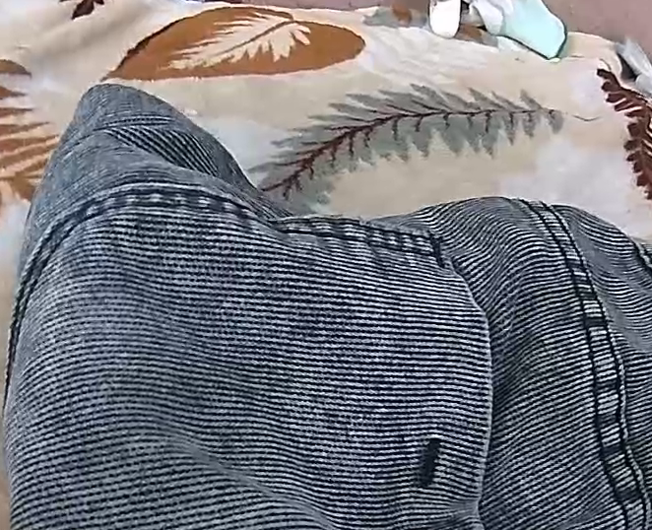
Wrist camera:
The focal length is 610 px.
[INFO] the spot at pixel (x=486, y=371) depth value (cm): 13.0
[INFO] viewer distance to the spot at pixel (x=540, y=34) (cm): 45.9
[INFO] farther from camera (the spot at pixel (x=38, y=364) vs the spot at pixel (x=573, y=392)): spot at pixel (x=573, y=392)
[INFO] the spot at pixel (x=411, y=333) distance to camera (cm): 12.5
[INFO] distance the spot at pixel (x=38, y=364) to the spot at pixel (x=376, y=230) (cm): 7.7
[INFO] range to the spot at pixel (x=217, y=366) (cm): 10.3
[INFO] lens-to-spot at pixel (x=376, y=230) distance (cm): 13.5
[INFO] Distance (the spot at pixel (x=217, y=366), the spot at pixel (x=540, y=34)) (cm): 46.1
